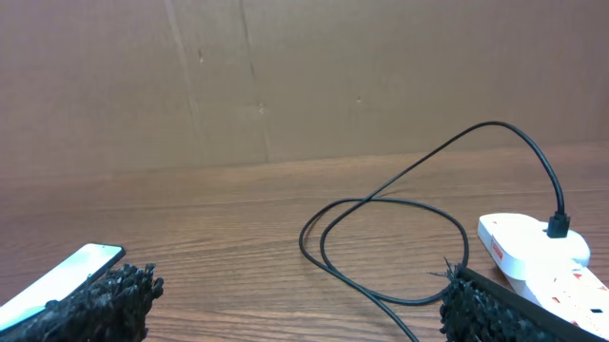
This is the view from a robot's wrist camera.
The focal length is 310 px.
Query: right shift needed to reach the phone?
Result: No
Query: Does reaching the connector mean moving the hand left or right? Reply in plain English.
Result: right
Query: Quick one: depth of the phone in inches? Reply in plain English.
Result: It's 15.7 inches away.
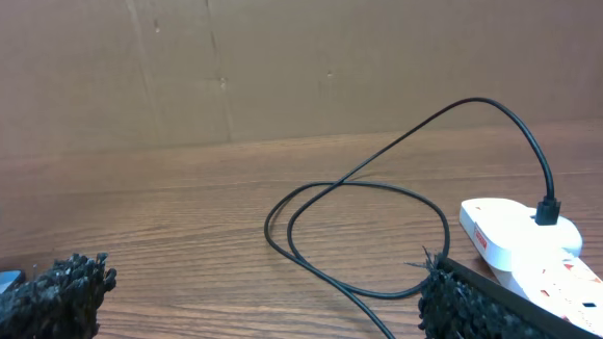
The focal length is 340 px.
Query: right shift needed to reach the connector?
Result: Yes
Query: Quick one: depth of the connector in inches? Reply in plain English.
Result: It's 11.2 inches away.
